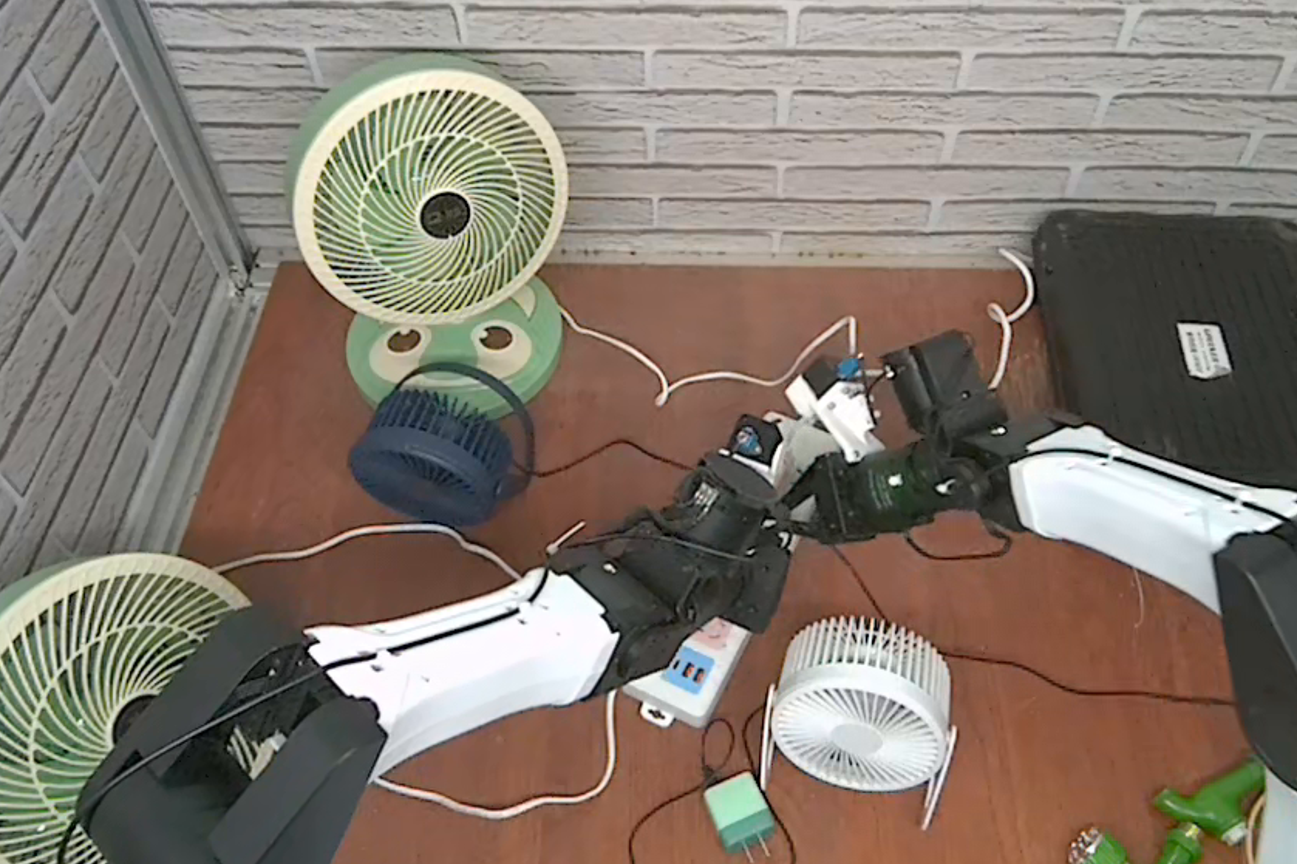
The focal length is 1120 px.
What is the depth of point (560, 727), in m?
0.903
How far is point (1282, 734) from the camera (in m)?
0.535
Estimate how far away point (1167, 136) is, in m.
1.141
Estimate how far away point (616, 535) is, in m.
0.715
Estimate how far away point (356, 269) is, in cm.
92.2
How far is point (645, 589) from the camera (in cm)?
67.2
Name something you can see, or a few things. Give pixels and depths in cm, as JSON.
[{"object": "green usb charger", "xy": [739, 796], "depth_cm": 85.0}, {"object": "small white desk fan", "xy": [863, 702], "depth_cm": 78.7}, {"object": "white fan cable", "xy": [299, 541], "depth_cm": 101.0}, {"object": "small navy blue fan", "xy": [419, 456], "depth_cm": 92.2}, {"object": "black usb cable", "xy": [704, 789], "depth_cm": 84.9}, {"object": "black tool case", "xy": [1217, 331], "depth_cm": 107.7}]
